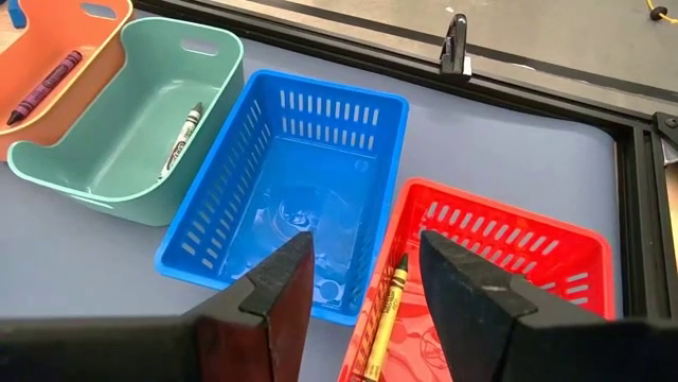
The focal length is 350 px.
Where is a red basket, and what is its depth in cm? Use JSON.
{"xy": [542, 248], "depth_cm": 20.2}
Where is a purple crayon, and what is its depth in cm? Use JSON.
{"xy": [32, 101], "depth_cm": 28.4}
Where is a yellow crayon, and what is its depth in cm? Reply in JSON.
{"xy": [377, 354], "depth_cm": 19.7}
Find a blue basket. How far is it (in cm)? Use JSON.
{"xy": [300, 168], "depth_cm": 26.9}
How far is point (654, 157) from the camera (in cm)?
26.5
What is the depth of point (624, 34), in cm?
171.3
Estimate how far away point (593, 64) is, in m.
1.615
